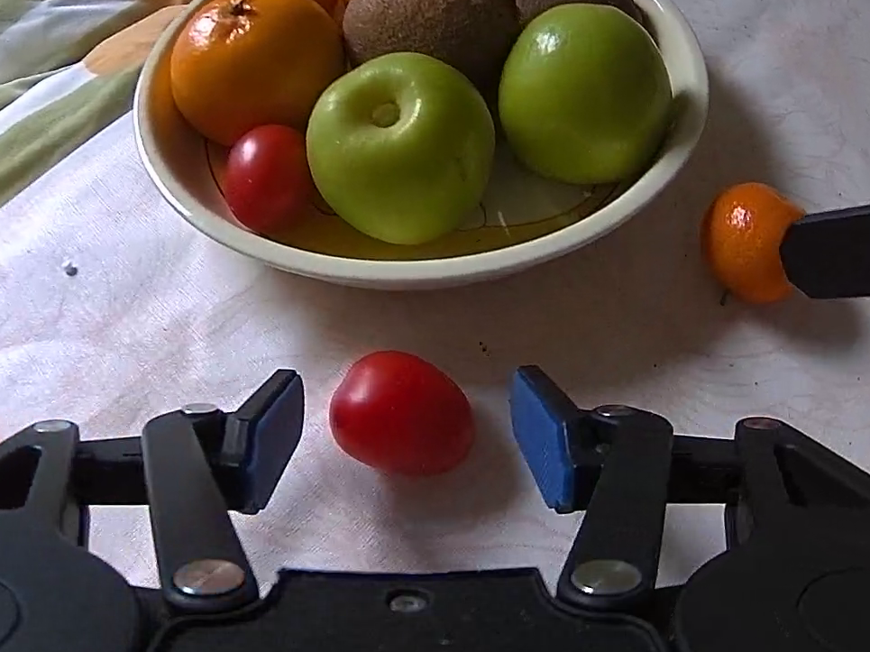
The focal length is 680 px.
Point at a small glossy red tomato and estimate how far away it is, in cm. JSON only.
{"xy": [265, 178], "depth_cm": 19.8}
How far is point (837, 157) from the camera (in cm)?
22.8
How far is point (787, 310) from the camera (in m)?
0.19
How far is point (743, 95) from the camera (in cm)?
25.4
